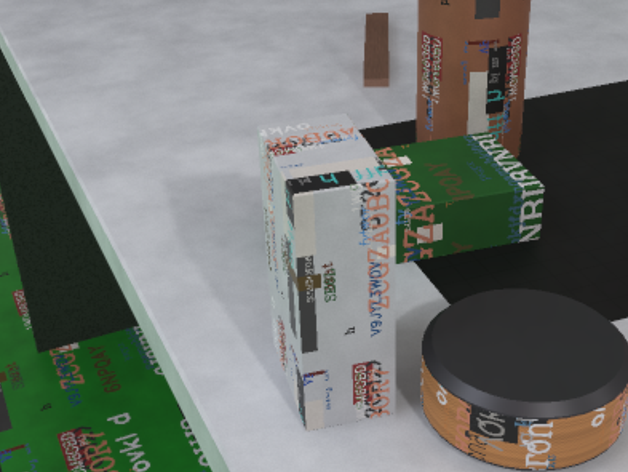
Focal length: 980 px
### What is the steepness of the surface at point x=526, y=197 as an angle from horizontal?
89°

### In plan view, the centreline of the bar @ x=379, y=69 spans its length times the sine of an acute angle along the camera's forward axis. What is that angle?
87°

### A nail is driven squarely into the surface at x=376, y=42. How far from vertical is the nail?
0°

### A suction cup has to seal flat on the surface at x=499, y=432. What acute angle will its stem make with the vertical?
90°

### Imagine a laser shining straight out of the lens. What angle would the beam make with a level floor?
31°

